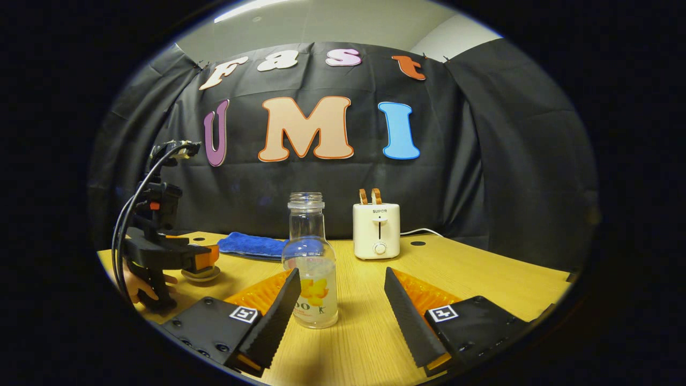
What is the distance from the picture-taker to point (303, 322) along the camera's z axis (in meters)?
0.149

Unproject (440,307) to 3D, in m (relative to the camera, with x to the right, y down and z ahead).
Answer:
(0.059, 0.070, 0.062)

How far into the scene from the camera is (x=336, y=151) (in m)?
0.569

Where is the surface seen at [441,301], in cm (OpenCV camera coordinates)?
(6.6, 7.3, 7.1)

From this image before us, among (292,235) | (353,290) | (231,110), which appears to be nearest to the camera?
(292,235)

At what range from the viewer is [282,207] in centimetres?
59.5

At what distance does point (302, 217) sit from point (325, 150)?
476mm

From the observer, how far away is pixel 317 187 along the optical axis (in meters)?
0.592

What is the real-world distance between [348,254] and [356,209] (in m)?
0.164

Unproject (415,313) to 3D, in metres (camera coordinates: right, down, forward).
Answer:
(0.042, 0.072, 0.065)

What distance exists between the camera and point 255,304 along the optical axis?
7.1 centimetres

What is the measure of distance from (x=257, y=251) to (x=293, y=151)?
41.0 cm

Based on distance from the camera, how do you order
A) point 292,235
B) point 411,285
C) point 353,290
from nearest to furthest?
point 411,285, point 292,235, point 353,290

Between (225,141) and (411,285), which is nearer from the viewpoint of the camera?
(411,285)

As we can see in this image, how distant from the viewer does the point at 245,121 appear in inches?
19.14

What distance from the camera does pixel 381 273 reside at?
34.6 centimetres

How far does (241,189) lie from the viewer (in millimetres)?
560

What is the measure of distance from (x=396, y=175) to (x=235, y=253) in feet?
2.179

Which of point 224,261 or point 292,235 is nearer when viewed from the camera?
point 292,235

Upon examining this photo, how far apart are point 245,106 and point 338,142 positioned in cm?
49.5

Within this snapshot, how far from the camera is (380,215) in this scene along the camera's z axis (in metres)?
0.422

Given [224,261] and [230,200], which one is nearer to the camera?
[224,261]

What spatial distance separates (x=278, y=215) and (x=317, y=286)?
1.679 feet
